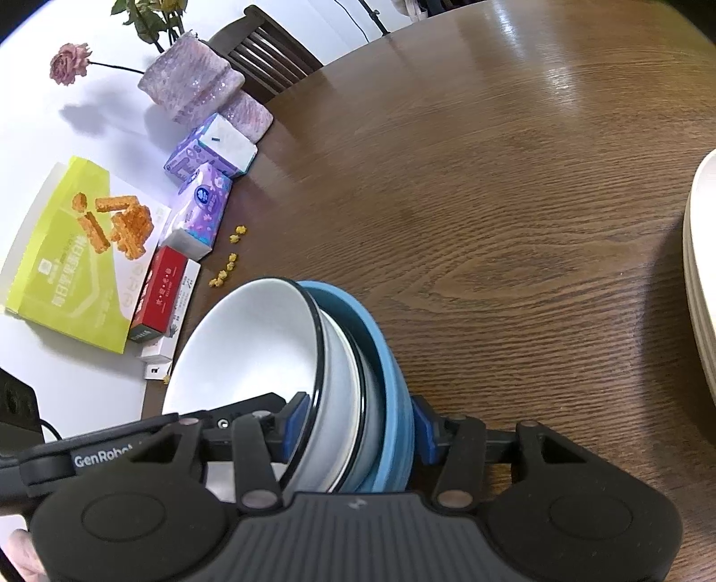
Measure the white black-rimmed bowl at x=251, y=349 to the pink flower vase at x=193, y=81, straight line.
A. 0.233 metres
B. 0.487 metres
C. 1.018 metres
B
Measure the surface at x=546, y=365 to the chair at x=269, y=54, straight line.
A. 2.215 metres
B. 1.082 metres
B
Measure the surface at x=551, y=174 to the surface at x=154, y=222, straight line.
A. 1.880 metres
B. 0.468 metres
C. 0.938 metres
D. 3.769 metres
B
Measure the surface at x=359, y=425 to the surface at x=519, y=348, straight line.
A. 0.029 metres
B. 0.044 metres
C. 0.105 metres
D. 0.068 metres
C
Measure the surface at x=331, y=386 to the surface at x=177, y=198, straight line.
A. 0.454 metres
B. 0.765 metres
A
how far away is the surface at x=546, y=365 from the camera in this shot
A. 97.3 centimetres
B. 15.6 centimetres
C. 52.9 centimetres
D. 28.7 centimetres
B
